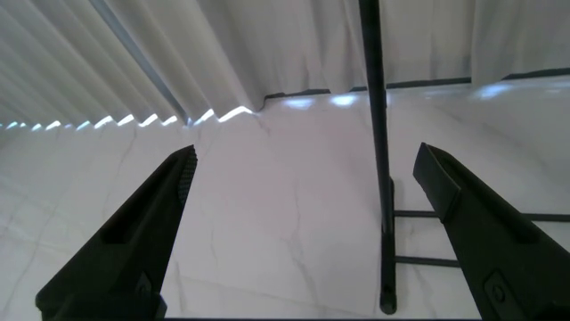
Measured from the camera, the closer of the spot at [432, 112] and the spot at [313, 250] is the spot at [313, 250].
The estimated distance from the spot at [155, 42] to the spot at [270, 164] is 72.7 cm.
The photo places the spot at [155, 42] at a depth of 123.8 cm.
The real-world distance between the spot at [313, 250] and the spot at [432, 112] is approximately 67.5 cm.
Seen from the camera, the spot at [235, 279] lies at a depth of 88.9 cm.
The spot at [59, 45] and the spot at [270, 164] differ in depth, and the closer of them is the spot at [270, 164].
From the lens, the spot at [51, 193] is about 149.8 cm away.
